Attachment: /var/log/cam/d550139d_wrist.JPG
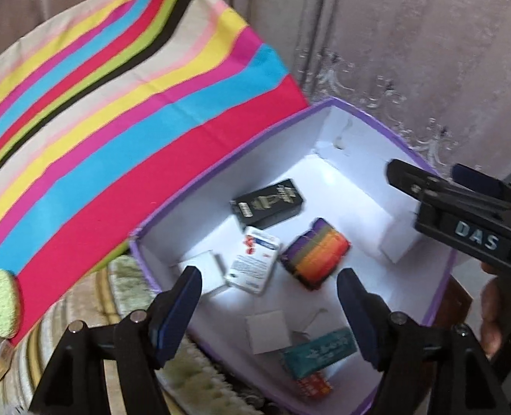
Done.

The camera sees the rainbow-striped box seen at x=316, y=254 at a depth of 264 mm.
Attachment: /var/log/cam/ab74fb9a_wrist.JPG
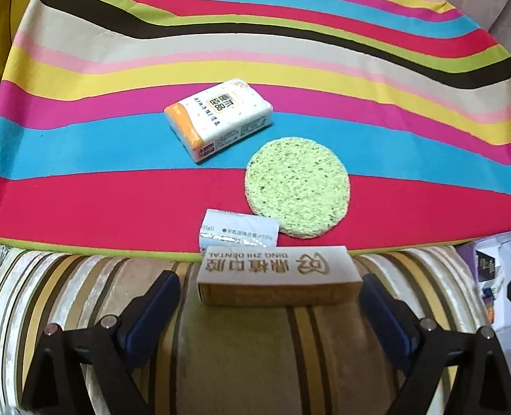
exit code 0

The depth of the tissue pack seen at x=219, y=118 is 163 mm.
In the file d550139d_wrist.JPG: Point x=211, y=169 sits 214 mm from the camera.
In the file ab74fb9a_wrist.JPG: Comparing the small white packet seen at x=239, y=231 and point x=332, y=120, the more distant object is point x=332, y=120.
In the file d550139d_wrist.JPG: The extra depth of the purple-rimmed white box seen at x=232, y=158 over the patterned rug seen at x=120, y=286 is 74 mm.
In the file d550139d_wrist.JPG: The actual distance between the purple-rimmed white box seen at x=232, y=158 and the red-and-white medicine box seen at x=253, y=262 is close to 110 mm.
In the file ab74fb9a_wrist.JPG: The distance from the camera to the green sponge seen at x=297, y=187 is 162 mm.
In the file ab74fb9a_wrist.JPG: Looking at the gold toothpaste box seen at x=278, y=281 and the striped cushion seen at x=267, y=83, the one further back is the striped cushion.
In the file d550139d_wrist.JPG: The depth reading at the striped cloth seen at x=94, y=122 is 258 mm.
